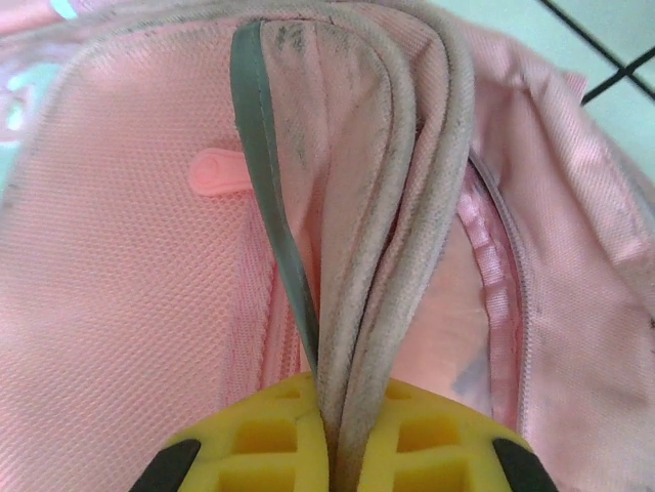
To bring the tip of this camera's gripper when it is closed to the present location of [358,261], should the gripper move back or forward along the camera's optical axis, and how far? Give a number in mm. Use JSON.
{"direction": "back", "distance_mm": 19}

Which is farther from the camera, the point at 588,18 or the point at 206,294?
the point at 588,18

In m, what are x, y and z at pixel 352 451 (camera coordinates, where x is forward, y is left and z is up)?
(0.066, -0.004, -0.033)

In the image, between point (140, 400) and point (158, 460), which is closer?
point (158, 460)

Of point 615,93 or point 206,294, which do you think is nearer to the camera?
point 206,294

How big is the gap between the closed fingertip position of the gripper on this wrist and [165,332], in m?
0.069

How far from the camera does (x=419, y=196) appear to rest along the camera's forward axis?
74 mm

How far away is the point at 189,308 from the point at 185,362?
18 millimetres

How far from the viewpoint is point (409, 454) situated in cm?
6.0

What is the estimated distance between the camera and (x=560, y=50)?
0.626 ft

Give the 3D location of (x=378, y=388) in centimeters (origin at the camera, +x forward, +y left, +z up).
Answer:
(7.0, -0.9, -2.4)

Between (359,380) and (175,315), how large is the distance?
0.086 meters

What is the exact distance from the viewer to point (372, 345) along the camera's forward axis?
7.1cm

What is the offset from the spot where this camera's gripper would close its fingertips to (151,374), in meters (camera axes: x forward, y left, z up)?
(0.039, 0.059, -0.008)

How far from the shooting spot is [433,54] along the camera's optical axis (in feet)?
0.271

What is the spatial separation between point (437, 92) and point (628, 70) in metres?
0.161

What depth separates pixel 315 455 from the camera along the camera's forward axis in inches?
2.37

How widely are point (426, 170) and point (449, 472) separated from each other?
50 mm

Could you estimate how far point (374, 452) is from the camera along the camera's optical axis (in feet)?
0.200

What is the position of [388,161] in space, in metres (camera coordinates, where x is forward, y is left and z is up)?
(0.077, -0.012, 0.017)

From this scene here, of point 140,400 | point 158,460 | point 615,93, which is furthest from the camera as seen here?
point 615,93

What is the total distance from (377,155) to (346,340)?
0.036 m

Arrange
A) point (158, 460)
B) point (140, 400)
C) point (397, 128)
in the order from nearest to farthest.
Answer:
point (158, 460) < point (397, 128) < point (140, 400)

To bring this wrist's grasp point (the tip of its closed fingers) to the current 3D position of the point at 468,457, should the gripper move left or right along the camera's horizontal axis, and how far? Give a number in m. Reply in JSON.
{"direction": "right", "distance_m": 0.020}

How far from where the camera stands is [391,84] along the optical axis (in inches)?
3.31

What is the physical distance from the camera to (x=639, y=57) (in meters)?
0.180
